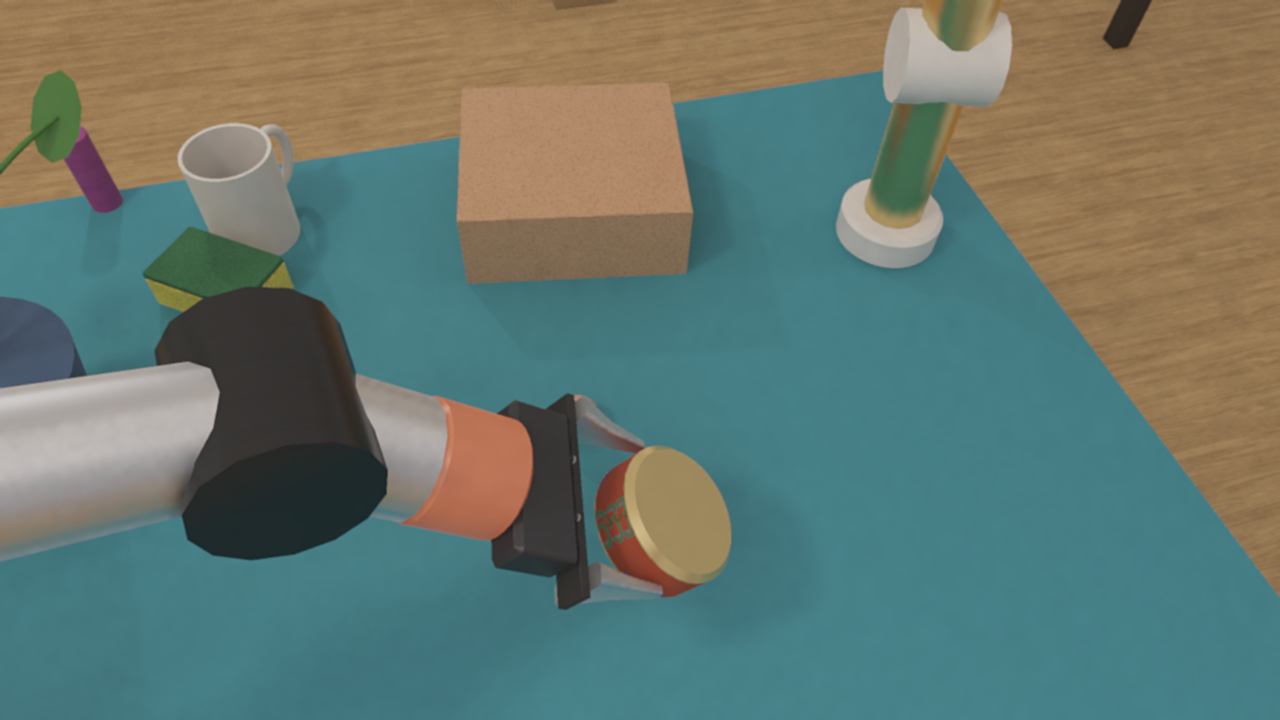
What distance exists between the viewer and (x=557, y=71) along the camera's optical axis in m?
2.201

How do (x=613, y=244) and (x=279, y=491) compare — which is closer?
(x=279, y=491)

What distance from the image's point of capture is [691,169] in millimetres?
940

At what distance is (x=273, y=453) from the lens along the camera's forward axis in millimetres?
351

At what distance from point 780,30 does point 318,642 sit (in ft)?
6.822

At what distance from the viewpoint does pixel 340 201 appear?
0.893m

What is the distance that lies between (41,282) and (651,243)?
1.779ft

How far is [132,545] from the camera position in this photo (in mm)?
667

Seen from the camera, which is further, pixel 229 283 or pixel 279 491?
pixel 229 283

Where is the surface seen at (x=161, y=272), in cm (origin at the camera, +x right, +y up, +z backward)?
(-40.4, 7.4, -77.7)

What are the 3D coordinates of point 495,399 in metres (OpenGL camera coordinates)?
(-0.119, -0.032, -0.756)

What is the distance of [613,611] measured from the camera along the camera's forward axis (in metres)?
0.649

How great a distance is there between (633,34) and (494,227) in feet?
5.522

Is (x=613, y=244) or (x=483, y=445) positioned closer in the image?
(x=483, y=445)

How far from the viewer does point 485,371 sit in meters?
0.774

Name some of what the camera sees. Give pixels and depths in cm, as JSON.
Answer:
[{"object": "sponge", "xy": [210, 269], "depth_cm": 78.1}, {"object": "mug", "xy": [248, 195], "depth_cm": 78.3}]

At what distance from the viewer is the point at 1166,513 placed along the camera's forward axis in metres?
0.713

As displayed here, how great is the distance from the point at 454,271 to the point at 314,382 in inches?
18.66
